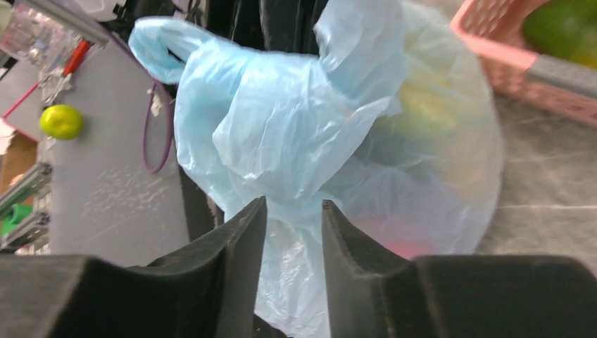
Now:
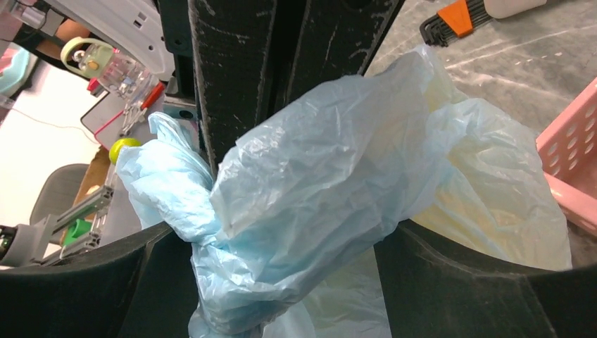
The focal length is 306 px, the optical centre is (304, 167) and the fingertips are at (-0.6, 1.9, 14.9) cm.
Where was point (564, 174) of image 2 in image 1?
[488, 34]
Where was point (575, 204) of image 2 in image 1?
[499, 52]
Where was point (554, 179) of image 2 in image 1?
[480, 38]
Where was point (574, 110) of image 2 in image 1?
out of view
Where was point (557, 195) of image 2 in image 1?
[486, 48]
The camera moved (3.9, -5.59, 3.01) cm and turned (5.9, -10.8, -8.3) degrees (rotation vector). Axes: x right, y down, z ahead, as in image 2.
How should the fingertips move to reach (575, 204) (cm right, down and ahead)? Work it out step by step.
Match in image 1: (499, 52)
Lens distortion: small
With the camera's turn undone = (499, 52) rotated by (-5.9, 10.8, 8.3) degrees = (599, 109)
Parallax in y = 109 - 204 = -95 px
Pixels from centre = 109 - 167 = -58 px
Depth = (focal length × move down - pixels from centre × move ahead) / parallax = (306 × (-5.59) - (-58) × 3.01) / (-95) = (-1710.54 - (-174.58)) / (-95) = -1535.96 / (-95) = 16.2 cm
Right of the camera ≈ 14.6 cm
Down from the camera ≈ 2.0 cm
From the fingertips = (right, down, depth) - fingertips = (14.6, 2.0, 16.2) - (-0.6, 1.9, 14.9) = (15.2, 0.1, 1.3) cm
If I closed now, would that point be between the fingertips? no
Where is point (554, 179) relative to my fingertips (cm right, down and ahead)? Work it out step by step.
Match in image 1: (480, 38)
Lens distortion: small
With the camera's turn undone = (480, 38) rotated by (-5.9, 10.8, 8.3) degrees = (576, 92)
Parallax in y = 92 - 179 = -87 px
Pixels from centre = 92 - 167 = -75 px
Depth = (focal length × move down - pixels from centre × move ahead) / parallax = (306 × (-5.59) - (-75) × 3.01) / (-87) = (-1710.54 - (-225.75)) / (-87) = -1484.79 / (-87) = 17.1 cm
Right of the camera ≈ 14.2 cm
Down from the camera ≈ 0.7 cm
From the fingertips = (right, down, depth) - fingertips = (14.2, 0.7, 17.1) - (-0.6, 1.9, 14.9) = (14.8, -1.2, 2.2) cm
If I closed now, would that point be between the fingertips? no
